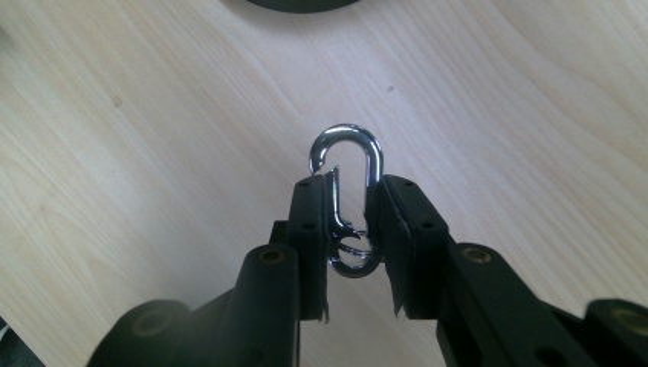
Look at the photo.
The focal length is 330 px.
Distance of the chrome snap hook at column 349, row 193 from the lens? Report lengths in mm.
198
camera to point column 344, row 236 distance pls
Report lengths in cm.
11.4
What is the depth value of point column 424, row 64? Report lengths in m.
0.189
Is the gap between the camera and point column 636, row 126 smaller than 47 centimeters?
Yep.
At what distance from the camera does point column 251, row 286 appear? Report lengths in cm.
6.3
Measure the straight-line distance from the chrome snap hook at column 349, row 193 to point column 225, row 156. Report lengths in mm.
77
